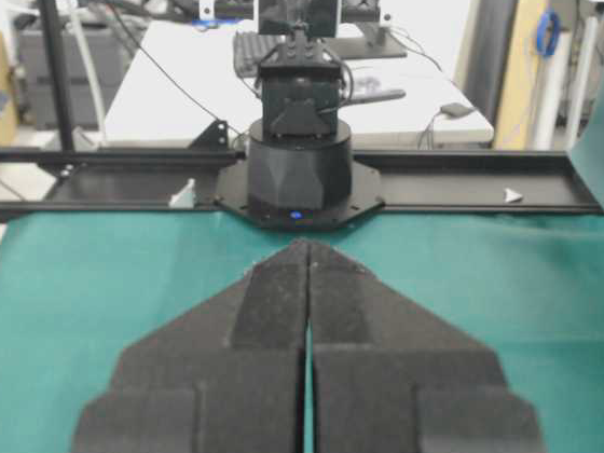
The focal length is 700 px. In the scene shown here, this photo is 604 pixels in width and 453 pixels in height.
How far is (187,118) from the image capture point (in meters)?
1.111

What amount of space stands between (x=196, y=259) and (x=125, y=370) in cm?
64.1

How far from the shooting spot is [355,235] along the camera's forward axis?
770mm

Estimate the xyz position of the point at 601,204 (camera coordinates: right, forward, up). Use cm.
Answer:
(34.1, 79.5, 2.5)

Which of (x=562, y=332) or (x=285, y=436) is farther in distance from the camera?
(x=562, y=332)

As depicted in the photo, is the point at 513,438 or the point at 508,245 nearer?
the point at 513,438

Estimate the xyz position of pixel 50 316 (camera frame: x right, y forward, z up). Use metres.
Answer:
(-0.227, 0.633, -0.081)

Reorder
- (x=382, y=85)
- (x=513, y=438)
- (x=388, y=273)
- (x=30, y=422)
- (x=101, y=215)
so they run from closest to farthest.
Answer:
1. (x=513, y=438)
2. (x=30, y=422)
3. (x=388, y=273)
4. (x=101, y=215)
5. (x=382, y=85)

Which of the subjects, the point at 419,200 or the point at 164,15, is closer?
the point at 419,200

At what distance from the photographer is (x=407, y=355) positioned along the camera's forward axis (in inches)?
3.69

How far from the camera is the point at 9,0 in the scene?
10.887 ft

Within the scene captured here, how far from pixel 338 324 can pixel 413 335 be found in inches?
0.52

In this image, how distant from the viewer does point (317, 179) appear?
30.70 inches

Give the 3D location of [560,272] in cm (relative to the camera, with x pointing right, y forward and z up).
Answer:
(26.3, 71.1, -4.7)

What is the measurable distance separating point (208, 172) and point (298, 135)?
7.12 inches

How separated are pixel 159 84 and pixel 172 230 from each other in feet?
1.812

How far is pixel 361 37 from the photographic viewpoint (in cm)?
154.8

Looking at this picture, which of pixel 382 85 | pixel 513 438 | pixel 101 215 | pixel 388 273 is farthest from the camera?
pixel 382 85

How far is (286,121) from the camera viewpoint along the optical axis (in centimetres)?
76.7

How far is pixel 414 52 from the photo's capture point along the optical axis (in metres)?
1.406

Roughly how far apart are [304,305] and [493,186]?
0.810m

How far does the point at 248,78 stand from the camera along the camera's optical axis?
125.7 centimetres

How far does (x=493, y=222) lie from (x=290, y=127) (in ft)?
0.838
